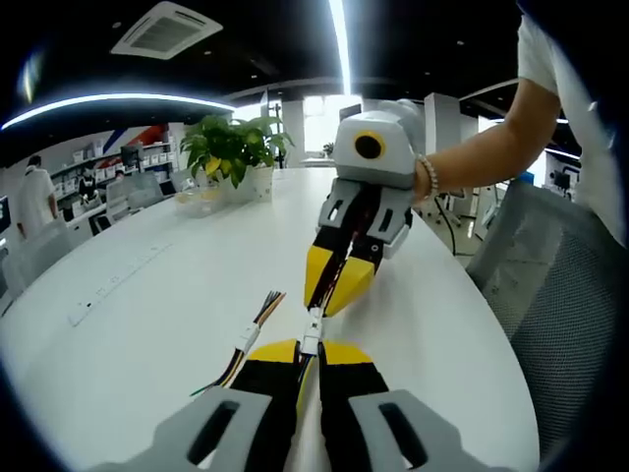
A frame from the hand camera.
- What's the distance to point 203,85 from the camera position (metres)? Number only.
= 3.196
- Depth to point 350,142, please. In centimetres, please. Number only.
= 16.2
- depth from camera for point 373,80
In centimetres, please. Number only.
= 352.9
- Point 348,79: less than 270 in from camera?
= yes
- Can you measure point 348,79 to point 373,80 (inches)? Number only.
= 29.6
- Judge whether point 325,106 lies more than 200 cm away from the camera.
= yes
